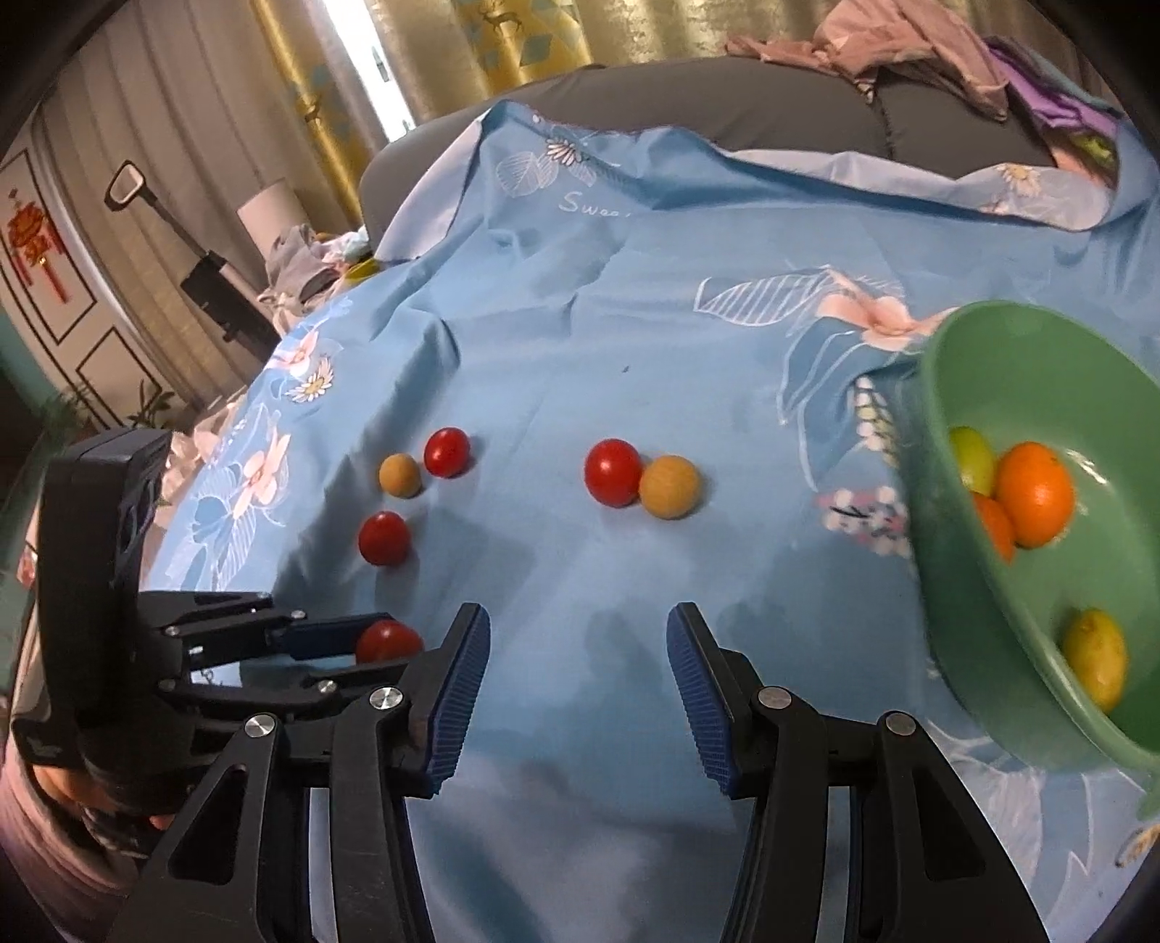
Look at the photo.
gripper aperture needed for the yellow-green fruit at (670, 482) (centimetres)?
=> 2.6
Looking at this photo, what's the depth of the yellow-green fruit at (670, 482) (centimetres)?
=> 18.3
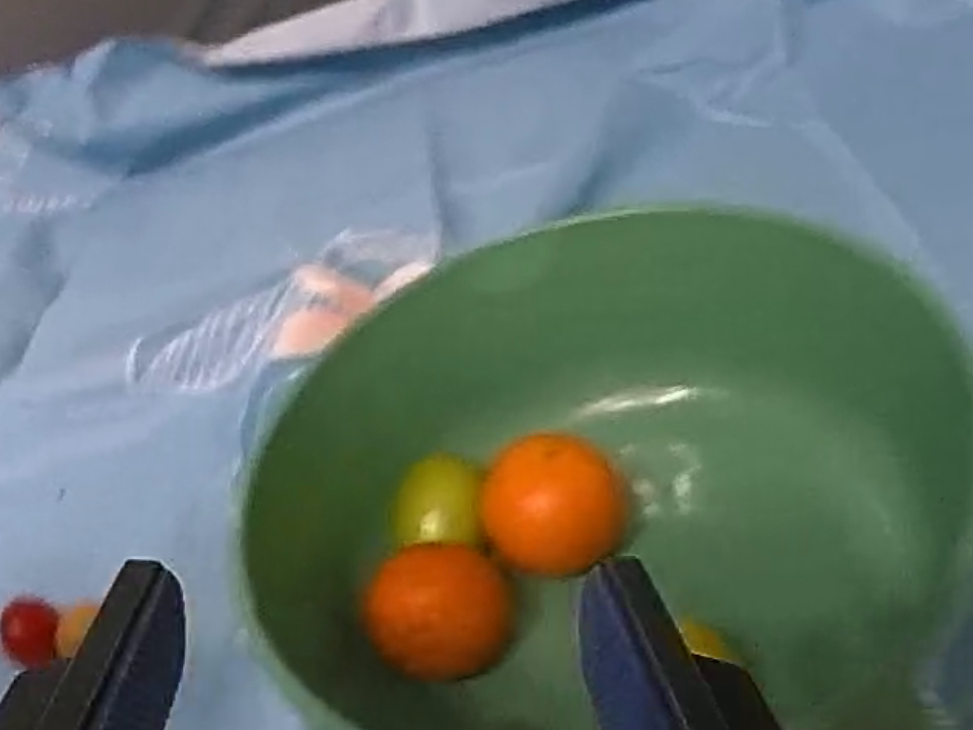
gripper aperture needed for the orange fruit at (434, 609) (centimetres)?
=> 4.4
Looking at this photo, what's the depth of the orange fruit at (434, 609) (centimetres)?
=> 26.7
